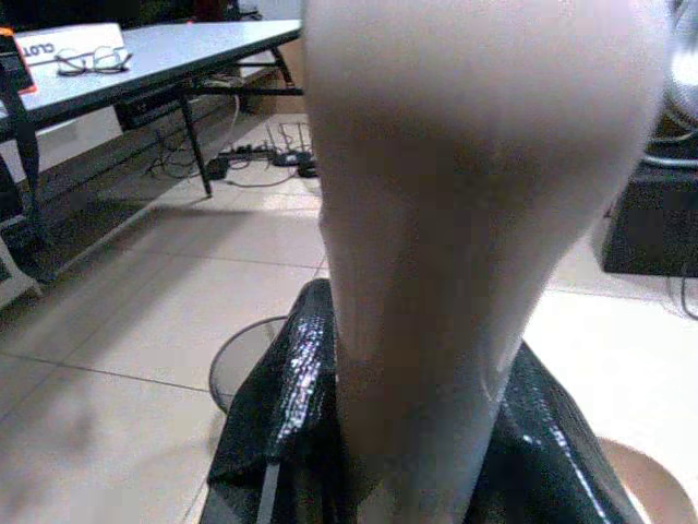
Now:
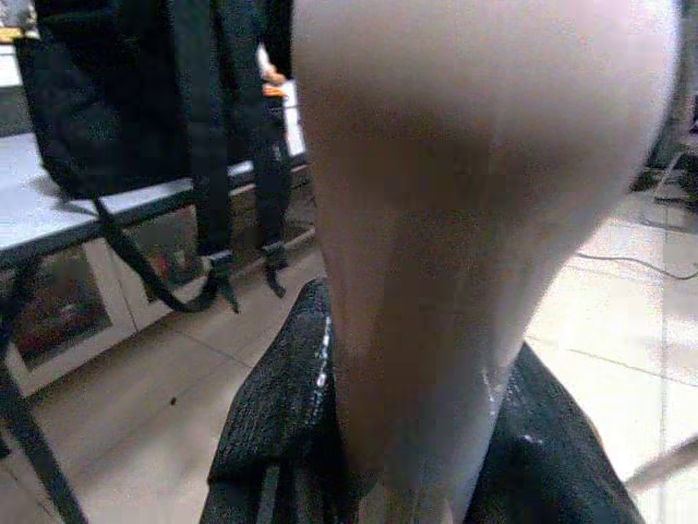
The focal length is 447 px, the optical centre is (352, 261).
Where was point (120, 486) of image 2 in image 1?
out of view
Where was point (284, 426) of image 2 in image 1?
on the gripper
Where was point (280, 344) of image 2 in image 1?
on the gripper
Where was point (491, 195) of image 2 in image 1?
on the gripper
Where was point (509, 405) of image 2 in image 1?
on the gripper
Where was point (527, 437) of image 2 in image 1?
on the gripper
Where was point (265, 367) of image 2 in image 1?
on the gripper
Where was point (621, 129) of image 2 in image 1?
on the gripper
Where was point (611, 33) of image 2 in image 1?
on the gripper
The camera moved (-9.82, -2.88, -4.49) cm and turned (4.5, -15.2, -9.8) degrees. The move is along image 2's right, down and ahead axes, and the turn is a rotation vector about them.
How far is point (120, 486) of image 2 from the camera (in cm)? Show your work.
Match in image 1: out of view, so can't triangulate
Estimated depth ≈ 90.1 cm
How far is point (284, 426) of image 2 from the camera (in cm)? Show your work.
Match in image 1: it moves with the camera, so can't triangulate
Estimated depth ≈ 5.7 cm
